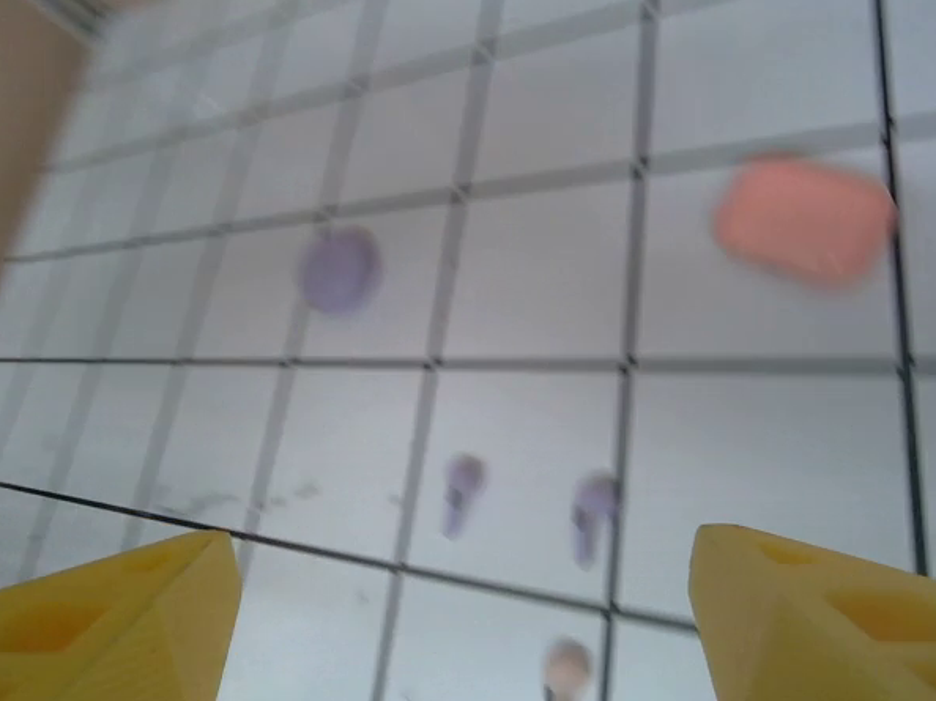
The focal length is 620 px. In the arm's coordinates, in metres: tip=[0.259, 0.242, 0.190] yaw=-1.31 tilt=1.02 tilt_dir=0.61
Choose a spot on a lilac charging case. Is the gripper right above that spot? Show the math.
Lilac charging case: pixel (342, 268)
Going straight down, the gripper lands at: (691, 603)
Gap right in the image ~ -0.160 m
Gap up in the image ~ 0.184 m
Image right, in the arm's axes = (cos(yaw), sin(yaw)) = (cos(-1.31), sin(-1.31)) = (0.258, -0.966)
Image up, in the arm's axes = (-sin(yaw), cos(yaw)) = (0.966, 0.258)
Move = gap right * image right + gap up * image up = -0.160 * (0.258, -0.966) + 0.184 * (0.966, 0.258) = (0.136, 0.202) m
New position = tip + move = (0.259, 0.242) + (0.136, 0.202) = (0.395, 0.444) m
Distance to move = sqrt(0.136**2 + 0.202**2) = 0.244 m
Lined up (within 0.02 m)? 0.244 >= 0.02, so no
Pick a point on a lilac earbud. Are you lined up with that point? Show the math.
Lilac earbud: pixel (594, 506)
Going straight down, the gripper lands at: (691, 603)
Gap right in the image ~ -0.031 m
Gap up in the image ~ 0.038 m
Image right, in the arm's axes = (cos(yaw), sin(yaw)) = (cos(-1.31), sin(-1.31)) = (0.258, -0.966)
Image up, in the arm's axes = (-sin(yaw), cos(yaw)) = (0.966, 0.258)
Move = gap right * image right + gap up * image up = -0.031 * (0.258, -0.966) + 0.038 * (0.966, 0.258) = (0.029, 0.040) m
New position = tip + move = (0.259, 0.242) + (0.029, 0.040) = (0.288, 0.282) m
Distance to move = sqrt(0.029**2 + 0.040**2) = 0.049 m
Lined up (within 0.02 m)? 0.049 >= 0.02, so no
